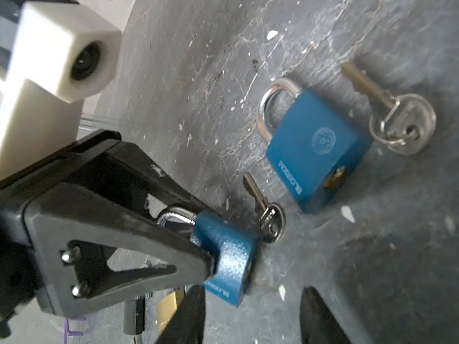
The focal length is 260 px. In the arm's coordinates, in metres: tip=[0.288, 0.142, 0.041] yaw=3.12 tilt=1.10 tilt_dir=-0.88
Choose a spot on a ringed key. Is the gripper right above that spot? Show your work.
Ringed key: at (400, 122)
Going straight down, the gripper lands at: (305, 285)
Offset right in the picture ≈ 0.048 m
Offset up in the picture ≈ 0.056 m
Picture right, in the arm's axes = (cos(yaw), sin(yaw)) = (cos(3.12), sin(3.12)) = (-1.000, 0.022)
Picture up, in the arm's axes = (-sin(yaw), cos(yaw)) = (-0.022, -1.000)
Move = offset right * picture right + offset up * picture up = 0.048 * (-1.000, 0.022) + 0.056 * (-0.022, -1.000) = (-0.049, -0.055) m
New position = tip + move = (0.288, 0.142) + (-0.049, -0.055) = (0.239, 0.087) m
Length of the move = sqrt((-0.049)^2 + (-0.055)^2) = 0.074 m
Lined up (within 0.02 m)? 0.074 >= 0.02, so no
